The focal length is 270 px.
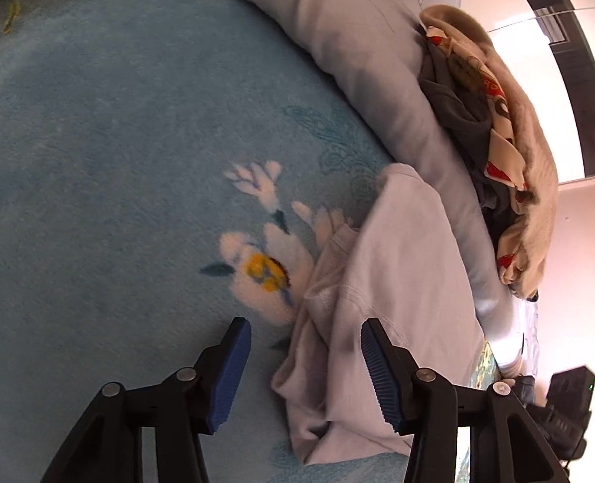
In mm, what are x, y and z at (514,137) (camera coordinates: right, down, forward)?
(186, -93, 160)

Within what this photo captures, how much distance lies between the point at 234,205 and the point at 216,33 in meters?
0.125

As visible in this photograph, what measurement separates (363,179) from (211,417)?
18.2 centimetres

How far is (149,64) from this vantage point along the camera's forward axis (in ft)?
0.346

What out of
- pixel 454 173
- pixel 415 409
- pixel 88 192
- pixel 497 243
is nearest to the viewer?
pixel 415 409

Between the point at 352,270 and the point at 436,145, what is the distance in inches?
5.93

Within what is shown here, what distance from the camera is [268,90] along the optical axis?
0.499 ft

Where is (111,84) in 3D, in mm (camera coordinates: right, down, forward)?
(-94, -80, 93)

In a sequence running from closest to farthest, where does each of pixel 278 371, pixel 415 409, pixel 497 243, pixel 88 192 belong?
pixel 415 409, pixel 88 192, pixel 278 371, pixel 497 243

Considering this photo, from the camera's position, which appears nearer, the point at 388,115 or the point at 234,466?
the point at 234,466

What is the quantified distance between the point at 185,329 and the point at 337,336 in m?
0.069

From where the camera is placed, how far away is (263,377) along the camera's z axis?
0.121m

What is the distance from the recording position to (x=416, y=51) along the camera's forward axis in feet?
0.788

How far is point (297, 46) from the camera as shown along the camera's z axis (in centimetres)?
17.6

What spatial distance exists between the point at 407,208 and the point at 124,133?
16.0 cm

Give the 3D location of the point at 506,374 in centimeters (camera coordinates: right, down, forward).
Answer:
(46.8, 29.4, 40.6)

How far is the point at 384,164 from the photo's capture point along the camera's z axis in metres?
0.217

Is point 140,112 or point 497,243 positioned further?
point 497,243

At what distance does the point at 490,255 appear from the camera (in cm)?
25.7

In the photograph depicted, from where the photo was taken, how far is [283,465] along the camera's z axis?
115 millimetres

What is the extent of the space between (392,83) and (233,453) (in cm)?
26.4

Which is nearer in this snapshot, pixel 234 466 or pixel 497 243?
pixel 234 466

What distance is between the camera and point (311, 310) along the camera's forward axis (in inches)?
4.95
